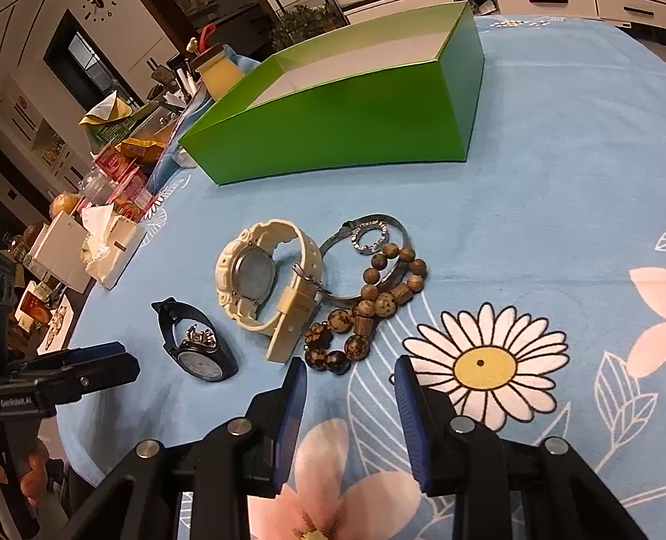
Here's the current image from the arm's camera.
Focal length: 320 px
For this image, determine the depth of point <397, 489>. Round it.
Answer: Estimated at 0.10 metres.
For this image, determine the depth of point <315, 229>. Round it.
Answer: Estimated at 0.22 metres.
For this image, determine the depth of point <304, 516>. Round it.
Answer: Estimated at 0.11 metres.
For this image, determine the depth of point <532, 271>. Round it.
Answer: Estimated at 0.13 metres.
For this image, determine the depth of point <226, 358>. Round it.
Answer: Estimated at 0.17 metres.
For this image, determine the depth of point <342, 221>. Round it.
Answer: Estimated at 0.21 metres.
